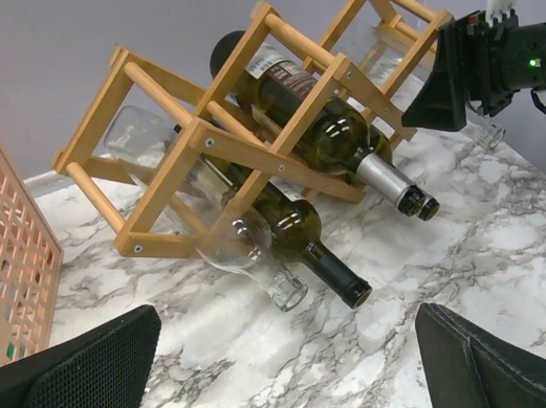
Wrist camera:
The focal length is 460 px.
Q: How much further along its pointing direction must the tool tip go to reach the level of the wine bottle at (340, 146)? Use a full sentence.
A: In the pointing direction, the distance still to close between the jaws and the wine bottle at (340, 146) is 11.4in.
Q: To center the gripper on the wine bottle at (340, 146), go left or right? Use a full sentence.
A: The side of the gripper that the wine bottle at (340, 146) is on is the right.
